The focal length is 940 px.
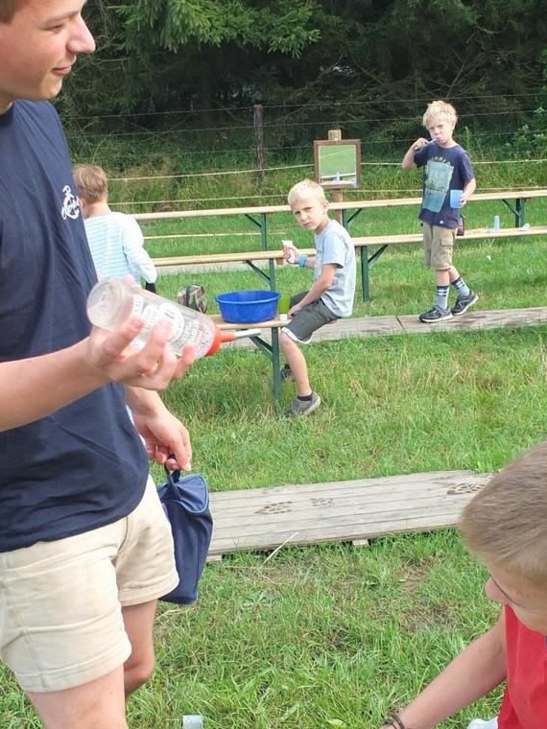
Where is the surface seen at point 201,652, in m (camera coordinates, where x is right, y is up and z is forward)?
(-0.24, -0.95, 3.05)

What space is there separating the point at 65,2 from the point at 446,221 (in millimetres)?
6264

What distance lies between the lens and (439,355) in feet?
19.9

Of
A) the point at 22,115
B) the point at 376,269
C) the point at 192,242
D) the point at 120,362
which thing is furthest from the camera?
the point at 192,242

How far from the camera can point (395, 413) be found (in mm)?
5107

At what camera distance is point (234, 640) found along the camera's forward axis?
10.2 feet

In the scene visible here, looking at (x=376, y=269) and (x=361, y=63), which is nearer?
(x=376, y=269)

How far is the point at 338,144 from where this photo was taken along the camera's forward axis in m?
12.4

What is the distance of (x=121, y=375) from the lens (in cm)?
121

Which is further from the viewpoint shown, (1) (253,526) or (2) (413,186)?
(2) (413,186)

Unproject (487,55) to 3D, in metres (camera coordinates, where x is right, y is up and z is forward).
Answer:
(4.27, 6.14, 18.82)

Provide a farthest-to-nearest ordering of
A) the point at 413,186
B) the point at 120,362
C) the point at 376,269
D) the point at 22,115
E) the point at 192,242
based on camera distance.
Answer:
the point at 413,186 > the point at 192,242 > the point at 376,269 > the point at 22,115 > the point at 120,362

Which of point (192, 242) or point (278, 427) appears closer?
point (278, 427)

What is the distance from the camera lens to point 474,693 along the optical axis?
1745mm

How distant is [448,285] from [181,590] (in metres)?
5.45

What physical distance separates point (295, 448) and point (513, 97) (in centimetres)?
1531

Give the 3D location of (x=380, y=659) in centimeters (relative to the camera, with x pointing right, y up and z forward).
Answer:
(34, -93, 288)

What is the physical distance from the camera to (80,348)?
4.02ft

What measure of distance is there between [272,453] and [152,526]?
2.87 metres

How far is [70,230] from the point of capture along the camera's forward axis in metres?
1.69

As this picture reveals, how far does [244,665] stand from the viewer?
9.67 feet

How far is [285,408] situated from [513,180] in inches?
412

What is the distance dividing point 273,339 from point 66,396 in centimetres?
410
